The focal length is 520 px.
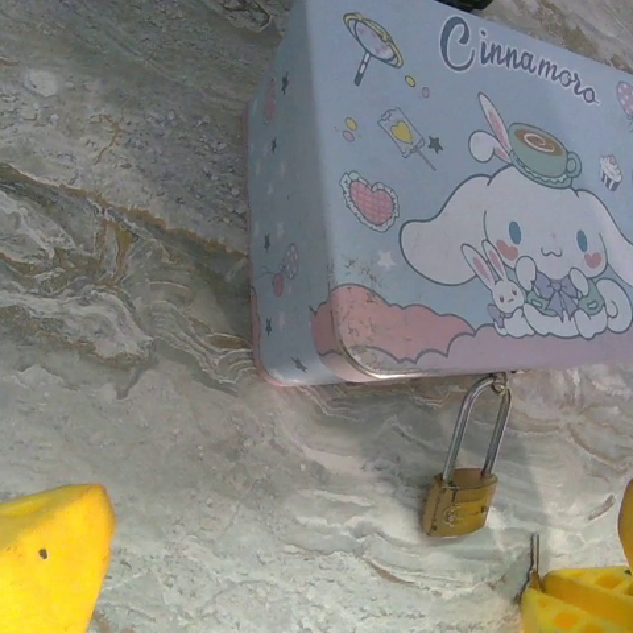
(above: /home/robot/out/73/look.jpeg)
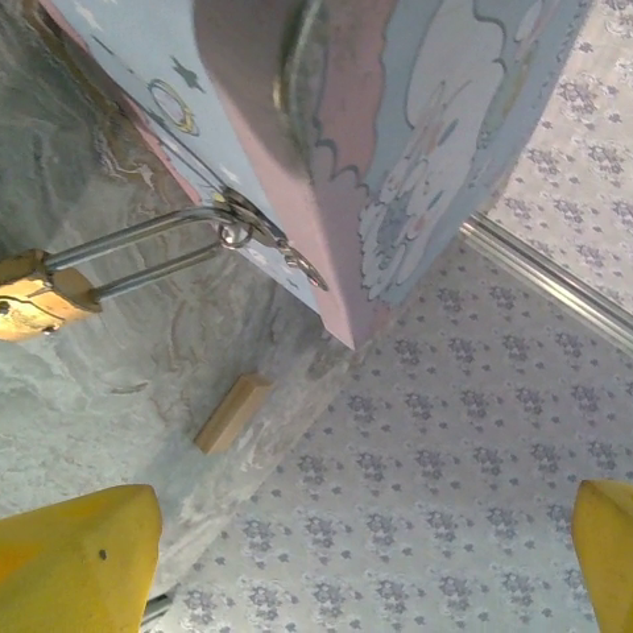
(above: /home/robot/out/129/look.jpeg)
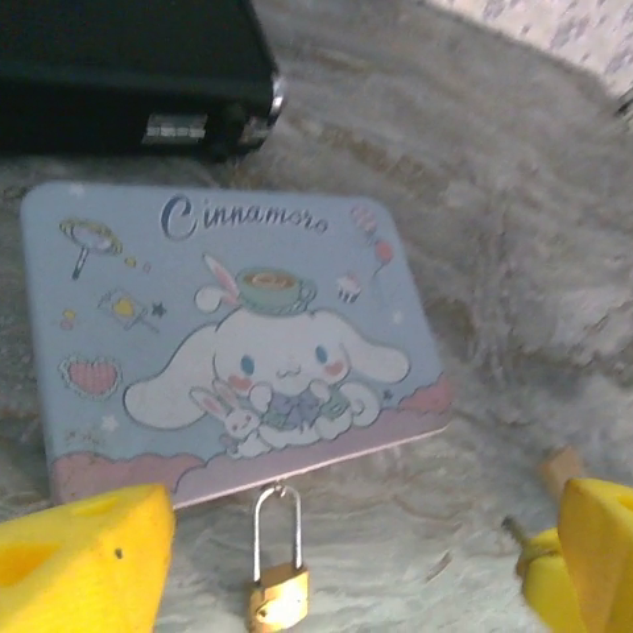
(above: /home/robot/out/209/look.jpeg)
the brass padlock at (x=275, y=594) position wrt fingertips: 3.9 cm to the left; 14.5 cm down; 8.9 cm forward
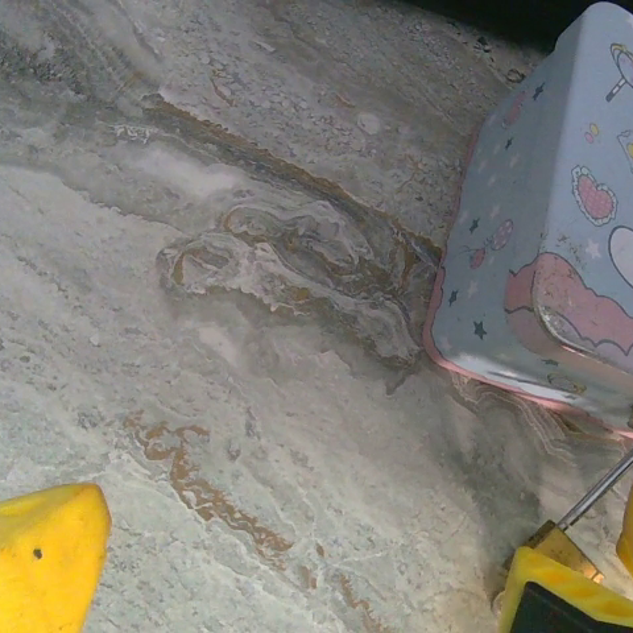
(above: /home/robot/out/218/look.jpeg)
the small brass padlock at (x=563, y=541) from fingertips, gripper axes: 7.8 cm to the right; 9.2 cm down; 7.4 cm forward
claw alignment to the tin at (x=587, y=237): 6.8 cm to the right; 2.6 cm up
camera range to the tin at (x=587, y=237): 15.5 cm
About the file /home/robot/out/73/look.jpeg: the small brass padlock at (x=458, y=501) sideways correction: 4.0 cm to the right
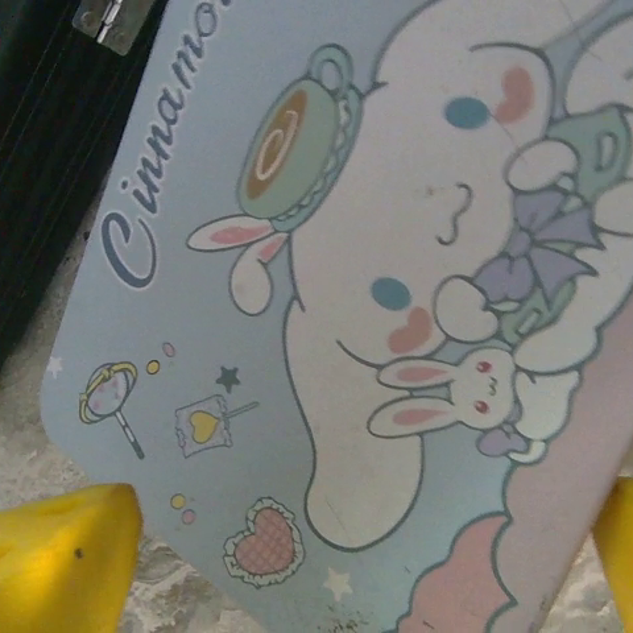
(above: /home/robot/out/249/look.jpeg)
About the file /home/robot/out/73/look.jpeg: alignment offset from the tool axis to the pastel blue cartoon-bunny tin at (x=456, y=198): 2.9 cm to the right; 3.5 cm up
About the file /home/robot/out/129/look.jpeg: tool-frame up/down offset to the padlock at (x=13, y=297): 2.1 cm up
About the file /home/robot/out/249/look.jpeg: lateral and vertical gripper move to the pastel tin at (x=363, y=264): 0.0 cm to the left; 3.9 cm up
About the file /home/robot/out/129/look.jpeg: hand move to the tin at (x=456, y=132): 2.3 cm to the right; 5.7 cm up; 7.0 cm forward
